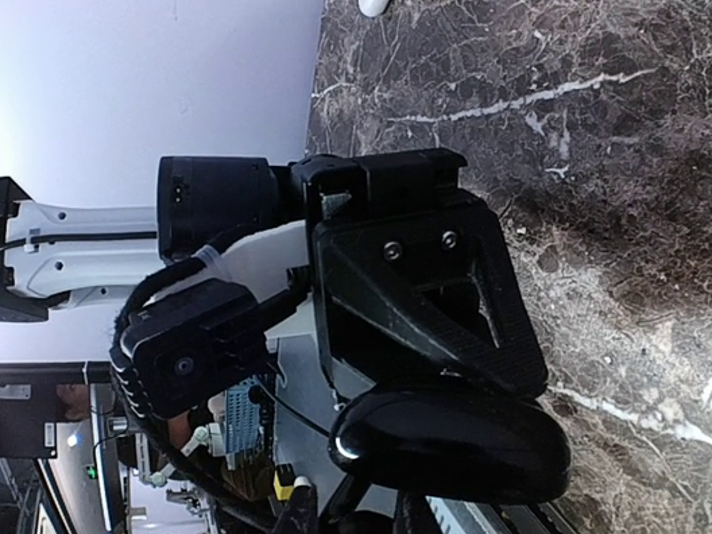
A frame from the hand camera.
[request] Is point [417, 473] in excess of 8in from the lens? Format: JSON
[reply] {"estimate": false}
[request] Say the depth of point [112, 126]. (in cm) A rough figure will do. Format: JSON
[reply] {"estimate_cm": 60}
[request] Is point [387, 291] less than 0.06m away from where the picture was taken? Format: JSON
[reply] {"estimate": false}
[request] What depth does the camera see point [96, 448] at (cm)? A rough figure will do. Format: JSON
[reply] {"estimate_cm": 82}
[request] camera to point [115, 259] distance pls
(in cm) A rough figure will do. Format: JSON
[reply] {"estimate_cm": 27}
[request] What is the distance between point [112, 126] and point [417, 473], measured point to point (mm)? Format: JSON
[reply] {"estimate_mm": 682}
